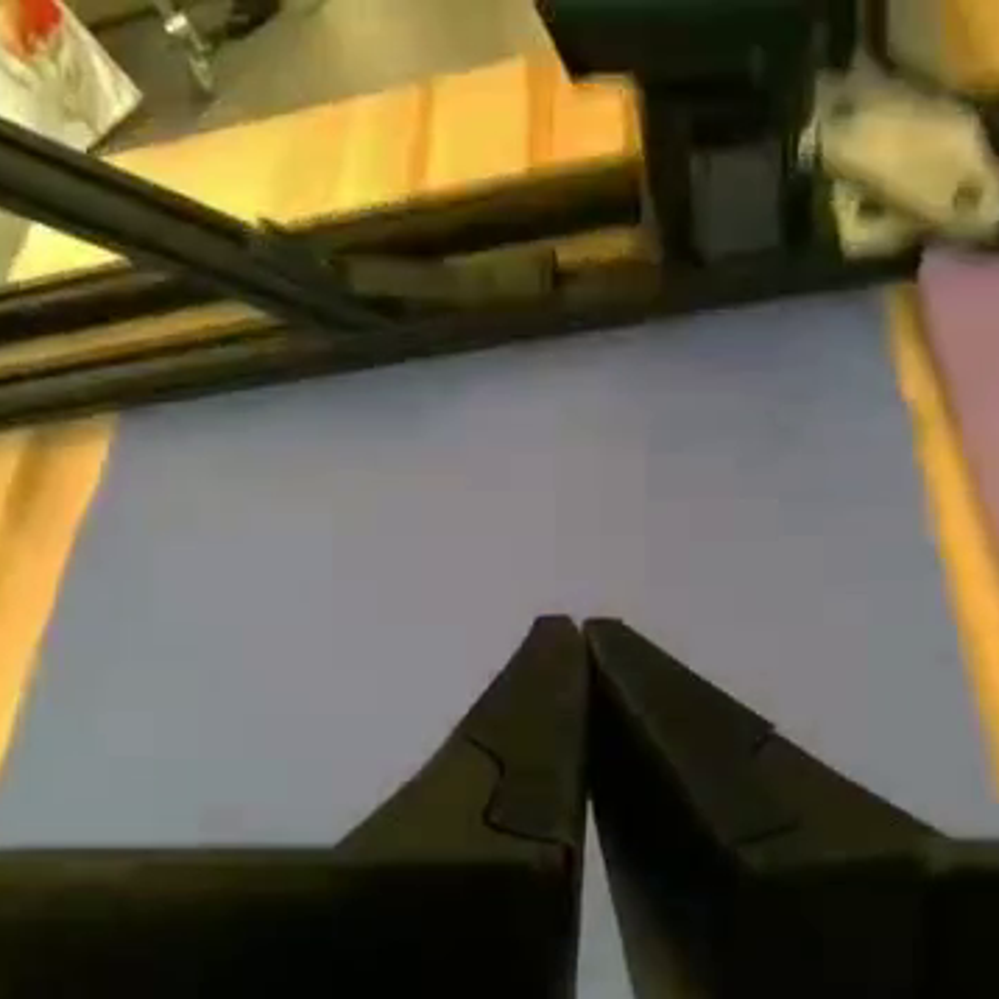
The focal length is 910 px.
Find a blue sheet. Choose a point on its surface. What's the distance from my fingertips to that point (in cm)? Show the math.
Where the fingertips would meet: pixel (598, 660), depth: about 10.9 cm
Blue sheet: pixel (657, 475), depth: about 30.0 cm
Forward = object depth - fingertip depth = 30.0 - 10.9 = 19.1 cm
Right of the fingertips: about 3.8 cm
Down from the fingertips: about -2.8 cm
Total distance = sqrt(forward^2 + right^2 + down^2) = sqrt(19.1^2 + 3.8^2 + (-2.8)^2) = 19.7 cm
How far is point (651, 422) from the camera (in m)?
0.311
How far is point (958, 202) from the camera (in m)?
0.292
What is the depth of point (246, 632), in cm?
30.7
